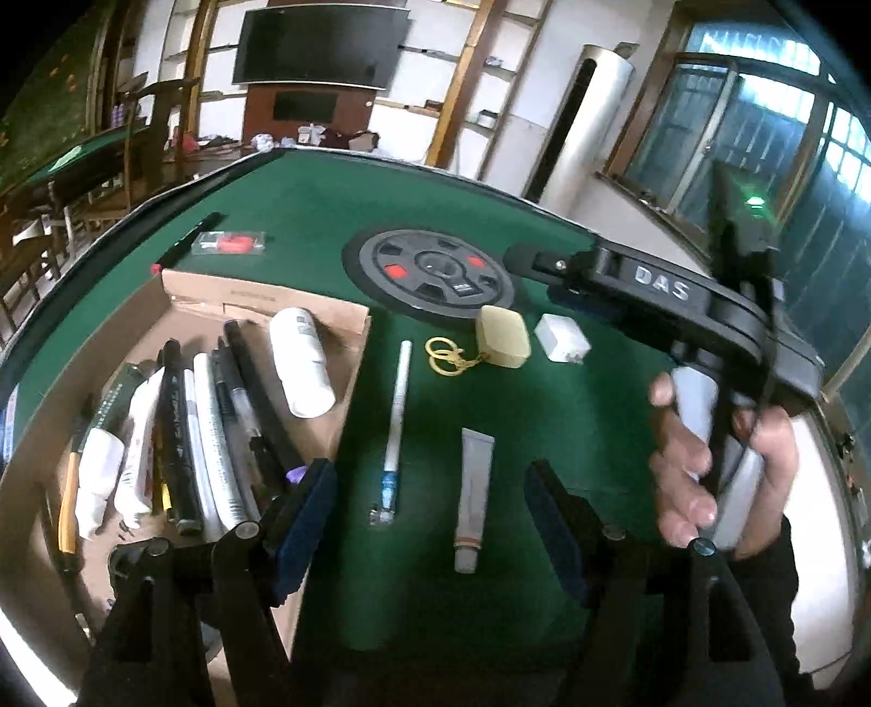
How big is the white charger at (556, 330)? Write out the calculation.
Actual size ≈ 6.3 cm
Opposite edges: (545, 313), (577, 363)
Size in pixels = √((577 - 545)² + (363 - 313)²) = 59 px
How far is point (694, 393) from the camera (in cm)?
13.1
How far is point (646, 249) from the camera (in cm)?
132.9
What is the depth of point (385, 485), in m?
0.191
